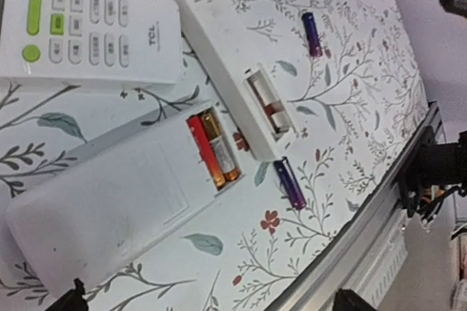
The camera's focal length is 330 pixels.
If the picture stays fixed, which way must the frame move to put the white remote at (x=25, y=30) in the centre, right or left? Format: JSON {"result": "left"}
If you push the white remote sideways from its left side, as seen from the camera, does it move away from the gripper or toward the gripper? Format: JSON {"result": "toward the gripper"}
